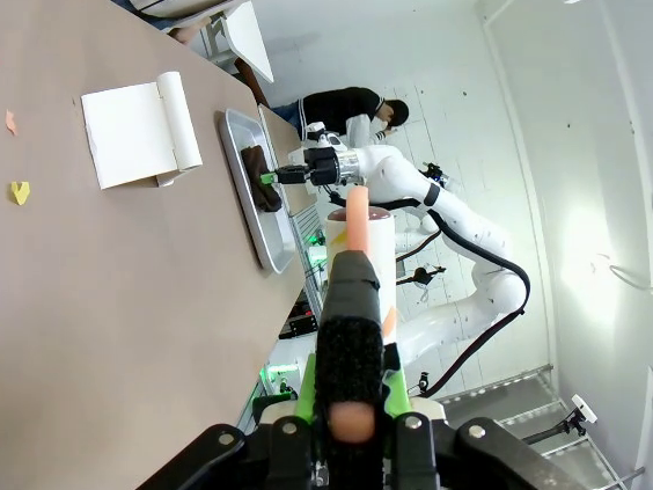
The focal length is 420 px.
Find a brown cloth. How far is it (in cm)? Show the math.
Position in the image: (266, 199)
Endpoints: (248, 148), (271, 211)
Apparent size = √((271 - 248)² + (211 - 148)²) = 67 px
Real size ≈ 15.4 cm
Depth = focal length × real size / apparent size = 420 × 15.4 / 67 = 96.5 cm
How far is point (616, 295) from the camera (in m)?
2.533
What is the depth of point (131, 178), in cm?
39.5
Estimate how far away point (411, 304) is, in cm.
381.4
